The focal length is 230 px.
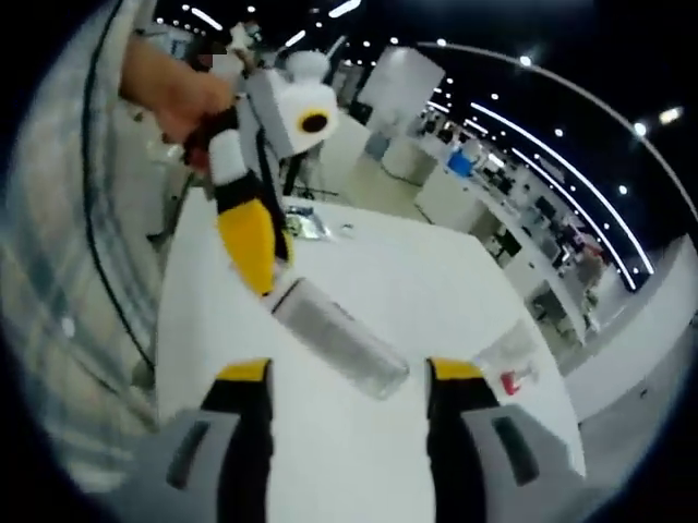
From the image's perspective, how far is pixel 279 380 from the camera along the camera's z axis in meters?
0.250

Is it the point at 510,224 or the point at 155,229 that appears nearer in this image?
the point at 155,229

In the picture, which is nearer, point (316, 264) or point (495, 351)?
point (495, 351)

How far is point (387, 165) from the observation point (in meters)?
3.483

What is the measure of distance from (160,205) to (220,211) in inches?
35.42

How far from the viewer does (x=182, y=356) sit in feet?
0.680

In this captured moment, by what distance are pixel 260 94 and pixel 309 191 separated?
1989 mm

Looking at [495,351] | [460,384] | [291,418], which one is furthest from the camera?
[495,351]

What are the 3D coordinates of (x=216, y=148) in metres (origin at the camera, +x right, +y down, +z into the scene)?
(-0.075, -0.063, 0.102)

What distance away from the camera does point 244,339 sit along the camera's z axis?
0.268 m

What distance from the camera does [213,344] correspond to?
9.45 inches

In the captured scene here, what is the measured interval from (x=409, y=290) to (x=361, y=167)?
3.121m

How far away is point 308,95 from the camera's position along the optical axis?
13.4cm

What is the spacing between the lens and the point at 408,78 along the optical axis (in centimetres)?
324.9

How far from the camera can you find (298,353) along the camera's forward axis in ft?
0.947

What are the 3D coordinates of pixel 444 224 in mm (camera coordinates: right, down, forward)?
(1179, -435, 2641)

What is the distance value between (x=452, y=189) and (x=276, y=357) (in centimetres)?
279.4

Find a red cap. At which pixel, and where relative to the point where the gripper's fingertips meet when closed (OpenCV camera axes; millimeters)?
[509,375], offset (221, 112, 111)
